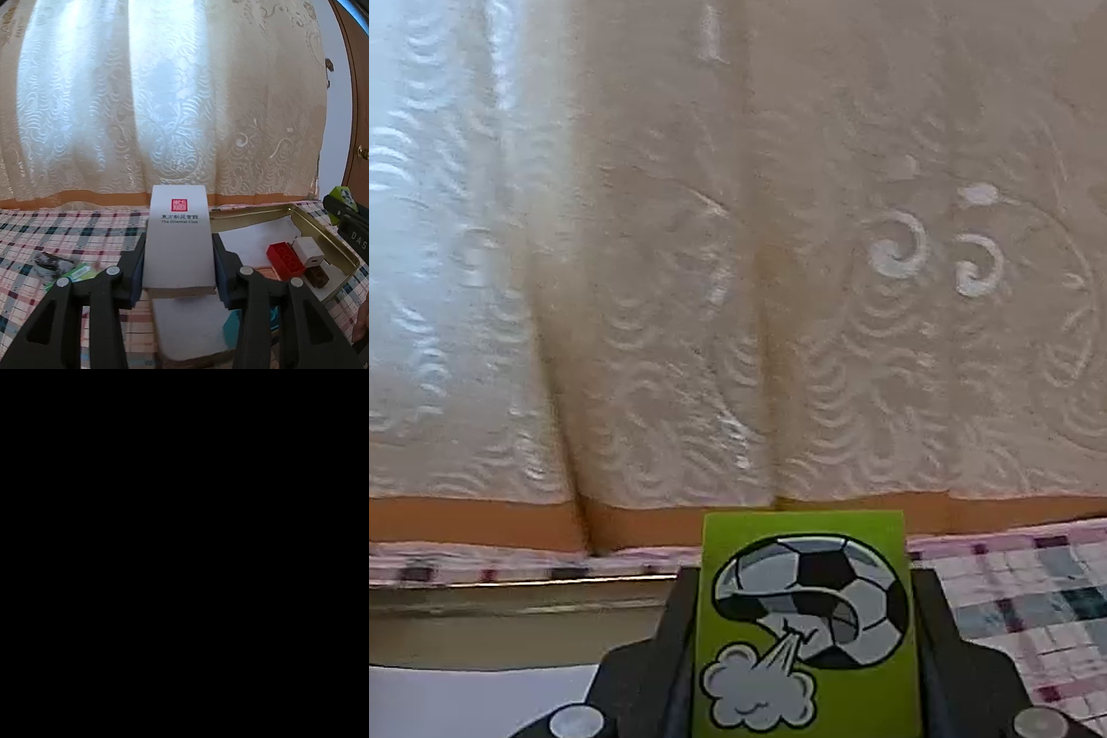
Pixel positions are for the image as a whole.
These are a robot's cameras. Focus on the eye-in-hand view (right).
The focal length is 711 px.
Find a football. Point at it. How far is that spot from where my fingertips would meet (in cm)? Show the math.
Where the fingertips would meet: pixel (807, 602), depth ≈ 12.9 cm
Football: pixel (808, 631), depth ≈ 9.6 cm
Ahead = object depth - fingertip depth = 9.6 - 12.9 = -3.3 cm
Right of the fingertips ≈ 0.0 cm
Down from the fingertips ≈ -0.5 cm
Straight-line distance = sqrt(ahead^2 + right^2 + down^2) = sqrt((-3.3)^2 + 0.0^2 + (-0.5)^2) = 3.3 cm
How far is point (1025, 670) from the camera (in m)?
0.269
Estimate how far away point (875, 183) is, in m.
0.289
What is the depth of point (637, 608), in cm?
25.7
